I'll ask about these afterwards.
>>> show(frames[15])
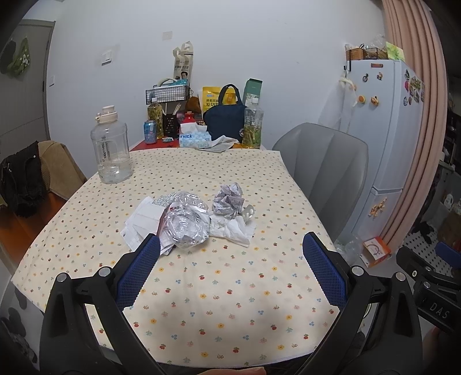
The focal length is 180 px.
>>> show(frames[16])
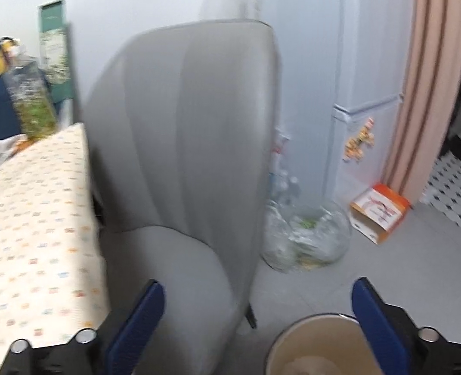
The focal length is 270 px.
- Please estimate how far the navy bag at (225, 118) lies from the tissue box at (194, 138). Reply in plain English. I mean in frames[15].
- In the real scene, the navy bag at (225, 118) and the tissue box at (194, 138) are separated by 18.9 cm, point to point.
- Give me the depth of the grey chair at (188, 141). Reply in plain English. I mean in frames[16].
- The camera sees the grey chair at (188, 141) at a depth of 50.2 cm.
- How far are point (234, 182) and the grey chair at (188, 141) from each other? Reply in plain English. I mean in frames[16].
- In the real scene, point (234, 182) and the grey chair at (188, 141) are separated by 15.9 cm, point to point.
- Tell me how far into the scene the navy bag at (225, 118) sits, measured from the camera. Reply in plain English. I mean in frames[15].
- From where the picture was taken, the navy bag at (225, 118) is about 80.1 cm away.
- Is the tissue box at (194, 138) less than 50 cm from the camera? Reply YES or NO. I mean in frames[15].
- NO.
